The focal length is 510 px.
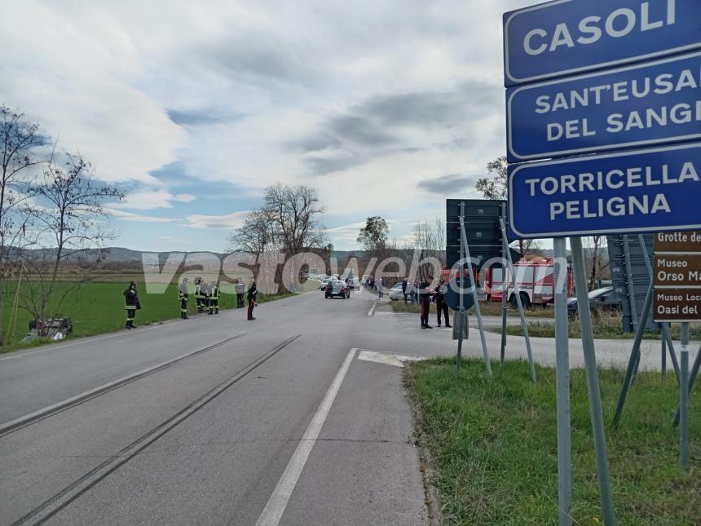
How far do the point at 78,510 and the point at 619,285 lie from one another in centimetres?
707

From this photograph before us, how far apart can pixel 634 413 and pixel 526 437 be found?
5.57ft

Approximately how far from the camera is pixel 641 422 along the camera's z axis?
5.52 m

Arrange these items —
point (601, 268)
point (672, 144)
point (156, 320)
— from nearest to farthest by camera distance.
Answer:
point (672, 144)
point (156, 320)
point (601, 268)

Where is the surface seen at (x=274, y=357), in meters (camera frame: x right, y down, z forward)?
(-1.62, 2.01, 10.80)

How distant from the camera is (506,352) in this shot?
12258 millimetres

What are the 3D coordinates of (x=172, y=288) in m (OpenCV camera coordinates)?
(-26.04, 3.69, 74.38)

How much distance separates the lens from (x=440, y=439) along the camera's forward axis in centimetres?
516

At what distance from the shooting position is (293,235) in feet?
232

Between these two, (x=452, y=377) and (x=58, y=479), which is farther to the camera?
(x=452, y=377)

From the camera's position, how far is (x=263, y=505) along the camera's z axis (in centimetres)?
373

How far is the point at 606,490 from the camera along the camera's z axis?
2.83 metres

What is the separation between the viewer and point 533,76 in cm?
285

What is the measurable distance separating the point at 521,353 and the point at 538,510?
9.07 meters

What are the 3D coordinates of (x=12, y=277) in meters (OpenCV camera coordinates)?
(-10.29, 0.45, 15.49)

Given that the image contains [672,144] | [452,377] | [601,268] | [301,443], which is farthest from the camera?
[601,268]

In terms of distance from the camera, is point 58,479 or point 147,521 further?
point 58,479

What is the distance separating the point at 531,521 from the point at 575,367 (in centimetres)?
680

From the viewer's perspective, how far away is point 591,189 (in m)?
2.64

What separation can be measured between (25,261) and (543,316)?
69.7 feet

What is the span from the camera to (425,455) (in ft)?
15.9

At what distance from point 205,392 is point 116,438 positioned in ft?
7.08

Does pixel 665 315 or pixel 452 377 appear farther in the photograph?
pixel 452 377
